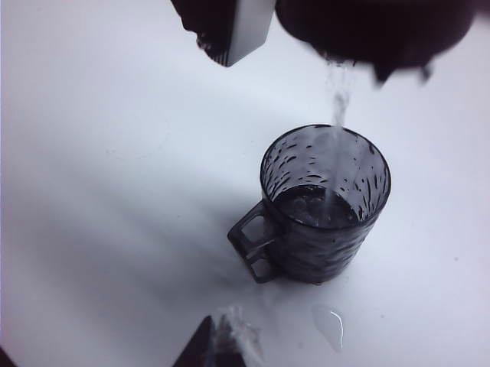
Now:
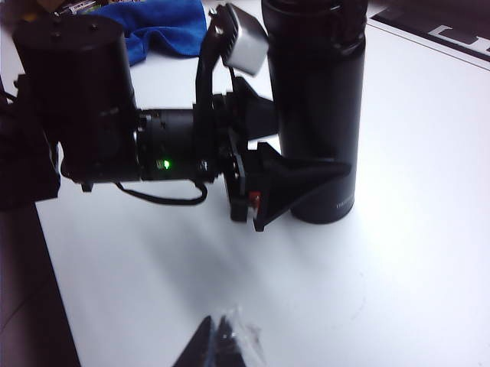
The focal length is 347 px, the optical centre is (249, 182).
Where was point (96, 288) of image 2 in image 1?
out of view
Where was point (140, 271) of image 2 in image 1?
out of view
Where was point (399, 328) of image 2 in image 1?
[192, 147]
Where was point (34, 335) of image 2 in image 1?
out of view
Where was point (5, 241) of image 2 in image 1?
out of view
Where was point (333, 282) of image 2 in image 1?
[144, 130]
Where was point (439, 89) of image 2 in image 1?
out of view
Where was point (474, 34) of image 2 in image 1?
out of view
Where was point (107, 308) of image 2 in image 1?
out of view
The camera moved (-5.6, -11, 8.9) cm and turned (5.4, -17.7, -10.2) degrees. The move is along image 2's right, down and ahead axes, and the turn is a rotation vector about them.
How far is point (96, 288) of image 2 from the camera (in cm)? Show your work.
Match in image 1: out of view, so can't triangulate
Depth by eye ≈ 32.7 cm
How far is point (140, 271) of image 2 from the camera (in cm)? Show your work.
Match in image 1: out of view, so can't triangulate
Depth by eye ≈ 33.0 cm
